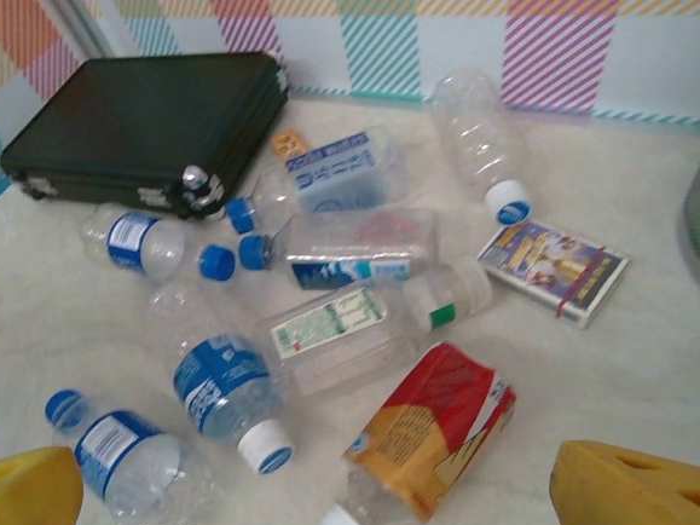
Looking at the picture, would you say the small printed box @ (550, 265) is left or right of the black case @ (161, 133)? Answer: right
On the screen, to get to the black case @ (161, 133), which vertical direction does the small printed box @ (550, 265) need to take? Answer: up
